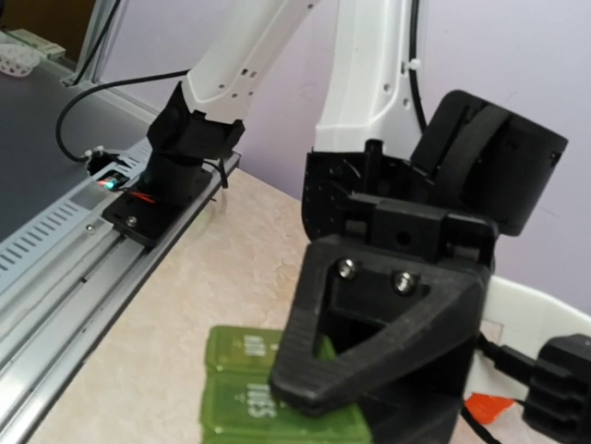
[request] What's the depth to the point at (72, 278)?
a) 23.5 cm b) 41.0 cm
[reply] b
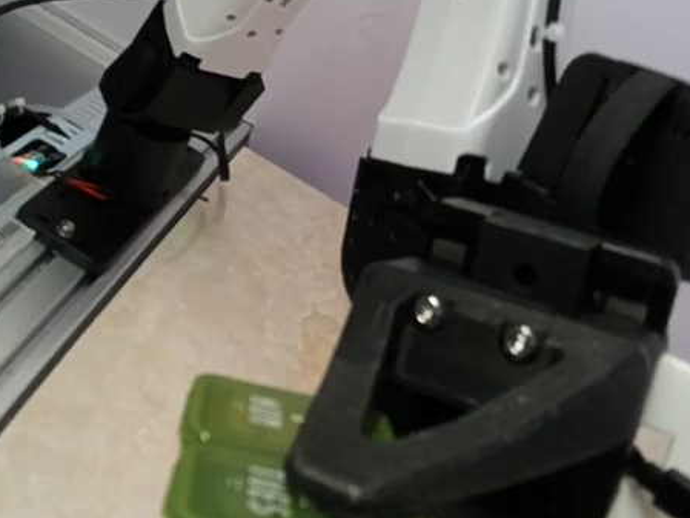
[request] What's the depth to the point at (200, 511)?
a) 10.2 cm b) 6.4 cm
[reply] a
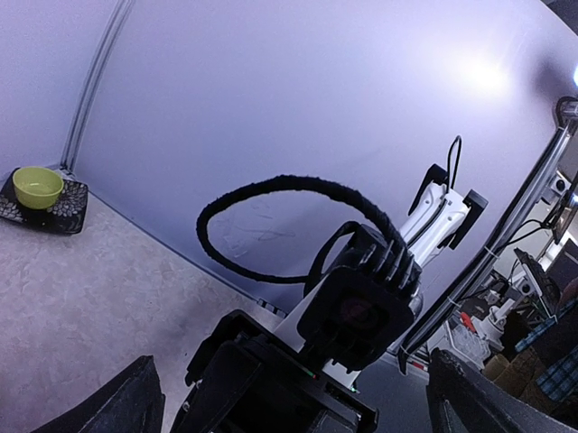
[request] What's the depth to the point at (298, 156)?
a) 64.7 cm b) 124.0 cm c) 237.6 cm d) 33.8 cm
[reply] a
